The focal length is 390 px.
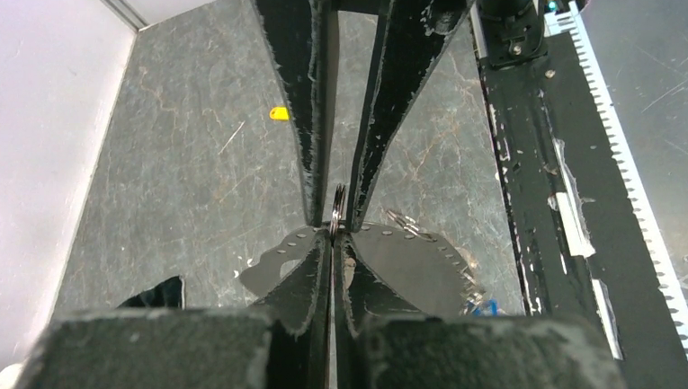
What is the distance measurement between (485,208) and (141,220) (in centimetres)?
52.9

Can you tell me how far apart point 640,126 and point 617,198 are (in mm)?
91

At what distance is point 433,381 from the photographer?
3.0 centimetres

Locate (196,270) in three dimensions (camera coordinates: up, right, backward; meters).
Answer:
(-0.109, -0.211, -0.553)

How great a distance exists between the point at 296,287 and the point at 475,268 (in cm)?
37.2

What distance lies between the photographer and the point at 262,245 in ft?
1.742

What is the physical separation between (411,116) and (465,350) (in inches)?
20.41

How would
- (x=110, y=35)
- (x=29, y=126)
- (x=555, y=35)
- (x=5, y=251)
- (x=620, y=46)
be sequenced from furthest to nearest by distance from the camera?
(x=110, y=35), (x=29, y=126), (x=5, y=251), (x=555, y=35), (x=620, y=46)

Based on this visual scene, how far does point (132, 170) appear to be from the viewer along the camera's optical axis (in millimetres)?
692

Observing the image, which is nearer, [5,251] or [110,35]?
[5,251]

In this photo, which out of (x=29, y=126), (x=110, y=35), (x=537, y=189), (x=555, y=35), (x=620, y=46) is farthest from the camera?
(x=110, y=35)

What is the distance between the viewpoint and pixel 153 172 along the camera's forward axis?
66.9cm

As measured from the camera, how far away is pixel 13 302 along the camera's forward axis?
60.2cm

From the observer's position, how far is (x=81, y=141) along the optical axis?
0.747 meters

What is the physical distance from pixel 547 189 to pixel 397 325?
454 millimetres

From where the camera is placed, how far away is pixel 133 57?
847 millimetres

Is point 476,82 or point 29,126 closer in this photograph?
point 476,82

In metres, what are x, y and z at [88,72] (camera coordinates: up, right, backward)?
(0.252, -0.527, -0.783)

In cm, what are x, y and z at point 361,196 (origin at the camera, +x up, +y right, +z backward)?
(-0.1, 0.6, -12.4)

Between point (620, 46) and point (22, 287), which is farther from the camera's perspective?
point (22, 287)

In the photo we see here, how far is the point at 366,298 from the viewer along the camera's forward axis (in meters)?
0.084

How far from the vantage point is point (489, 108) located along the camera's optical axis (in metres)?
0.492

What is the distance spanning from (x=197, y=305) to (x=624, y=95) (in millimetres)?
588
